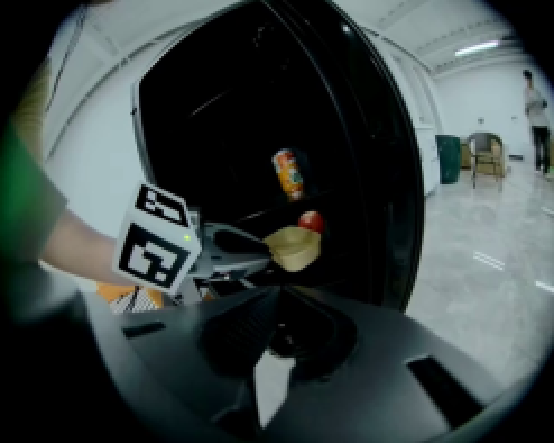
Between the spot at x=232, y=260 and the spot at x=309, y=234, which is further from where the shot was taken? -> spot at x=309, y=234
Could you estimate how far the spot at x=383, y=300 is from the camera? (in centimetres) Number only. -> 17
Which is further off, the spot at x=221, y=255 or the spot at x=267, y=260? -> spot at x=267, y=260
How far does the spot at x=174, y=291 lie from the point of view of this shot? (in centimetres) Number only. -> 9
